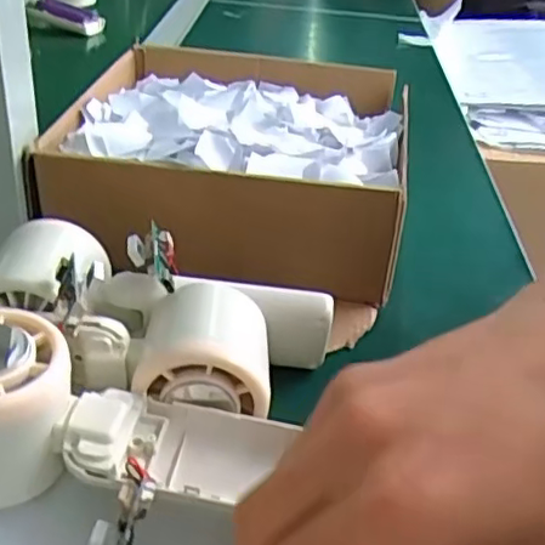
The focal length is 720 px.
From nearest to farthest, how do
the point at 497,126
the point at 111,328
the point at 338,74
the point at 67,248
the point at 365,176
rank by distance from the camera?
the point at 111,328
the point at 67,248
the point at 365,176
the point at 338,74
the point at 497,126

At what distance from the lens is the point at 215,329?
322 mm

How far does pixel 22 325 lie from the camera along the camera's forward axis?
268 mm

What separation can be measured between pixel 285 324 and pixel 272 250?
60 millimetres

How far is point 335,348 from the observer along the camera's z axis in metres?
0.37

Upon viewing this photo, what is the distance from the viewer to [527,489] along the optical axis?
17.7 cm

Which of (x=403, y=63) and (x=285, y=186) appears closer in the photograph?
(x=285, y=186)

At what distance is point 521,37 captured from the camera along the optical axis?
1101 mm

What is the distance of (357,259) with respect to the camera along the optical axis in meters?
0.38

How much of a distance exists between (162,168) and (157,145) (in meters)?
0.03

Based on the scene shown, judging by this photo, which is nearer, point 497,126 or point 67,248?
point 67,248

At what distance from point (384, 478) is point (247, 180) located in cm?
22.1

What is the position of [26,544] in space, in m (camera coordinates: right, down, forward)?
(-0.087, 0.096, 0.250)

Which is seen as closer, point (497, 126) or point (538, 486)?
point (538, 486)

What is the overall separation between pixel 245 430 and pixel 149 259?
0.297 feet

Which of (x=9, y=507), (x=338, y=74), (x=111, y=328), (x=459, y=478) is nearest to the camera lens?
(x=459, y=478)

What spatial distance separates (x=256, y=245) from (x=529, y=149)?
0.56 metres

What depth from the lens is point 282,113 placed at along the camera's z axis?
0.46m

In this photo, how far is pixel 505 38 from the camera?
1084 mm

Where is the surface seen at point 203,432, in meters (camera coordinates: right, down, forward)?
(-0.027, 0.063, 0.282)

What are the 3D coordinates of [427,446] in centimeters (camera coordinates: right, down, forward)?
(3.8, 4.2, 17.6)

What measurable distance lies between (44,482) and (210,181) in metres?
0.17

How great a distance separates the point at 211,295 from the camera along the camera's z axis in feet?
1.06
